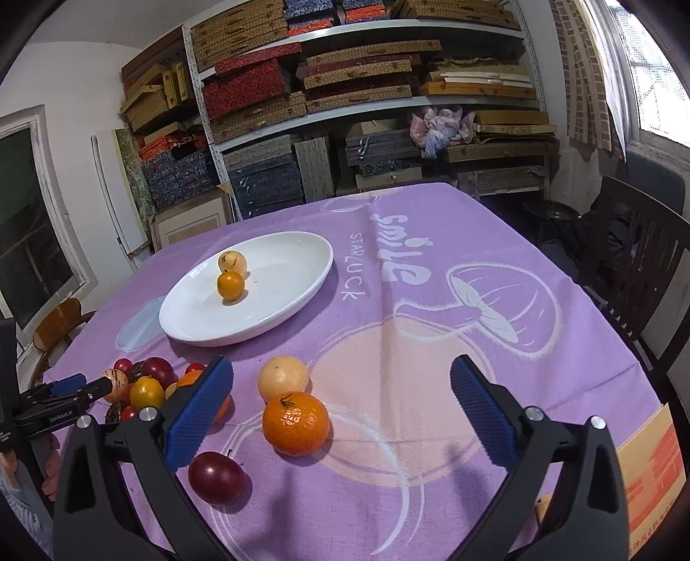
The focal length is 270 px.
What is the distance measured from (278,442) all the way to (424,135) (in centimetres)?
135.9

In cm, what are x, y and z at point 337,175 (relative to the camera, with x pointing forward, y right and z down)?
(141.9, -1.6, -61.7)

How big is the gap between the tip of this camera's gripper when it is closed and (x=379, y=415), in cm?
8.1

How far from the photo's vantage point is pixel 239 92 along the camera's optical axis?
975 mm

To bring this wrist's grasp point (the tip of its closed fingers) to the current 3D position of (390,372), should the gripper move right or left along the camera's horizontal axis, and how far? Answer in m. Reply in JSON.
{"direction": "right", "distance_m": 0.040}

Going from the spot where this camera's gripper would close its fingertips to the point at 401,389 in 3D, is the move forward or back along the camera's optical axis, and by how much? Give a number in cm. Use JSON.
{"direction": "forward", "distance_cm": 6.2}

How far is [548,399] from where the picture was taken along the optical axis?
0.140 metres

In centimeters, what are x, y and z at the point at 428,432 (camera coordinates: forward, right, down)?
(15.5, 6.0, 10.2)

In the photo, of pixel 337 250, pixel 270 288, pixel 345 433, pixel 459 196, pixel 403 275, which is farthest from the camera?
pixel 459 196

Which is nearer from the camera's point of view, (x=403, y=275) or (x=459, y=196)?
(x=403, y=275)

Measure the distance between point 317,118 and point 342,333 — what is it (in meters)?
1.254

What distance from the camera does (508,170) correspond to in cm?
110.2

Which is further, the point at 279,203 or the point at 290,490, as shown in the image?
the point at 279,203

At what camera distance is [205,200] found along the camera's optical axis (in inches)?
51.94

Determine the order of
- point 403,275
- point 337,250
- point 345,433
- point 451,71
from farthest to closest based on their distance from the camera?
point 451,71, point 337,250, point 403,275, point 345,433

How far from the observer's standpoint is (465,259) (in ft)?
1.062

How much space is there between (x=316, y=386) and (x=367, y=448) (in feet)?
0.236

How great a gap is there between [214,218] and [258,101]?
0.683 meters

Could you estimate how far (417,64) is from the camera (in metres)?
0.993

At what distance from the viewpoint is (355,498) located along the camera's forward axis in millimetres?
126

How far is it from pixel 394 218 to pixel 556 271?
1.021 ft

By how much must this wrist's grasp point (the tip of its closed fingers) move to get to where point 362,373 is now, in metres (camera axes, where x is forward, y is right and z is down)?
(0.084, 0.018, 0.038)

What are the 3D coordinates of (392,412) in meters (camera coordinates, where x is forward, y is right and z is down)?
(0.176, 0.038, 0.094)

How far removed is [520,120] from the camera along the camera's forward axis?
958 mm

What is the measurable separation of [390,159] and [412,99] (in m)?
0.358

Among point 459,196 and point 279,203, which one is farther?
point 279,203

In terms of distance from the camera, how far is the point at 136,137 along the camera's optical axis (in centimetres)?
118.2
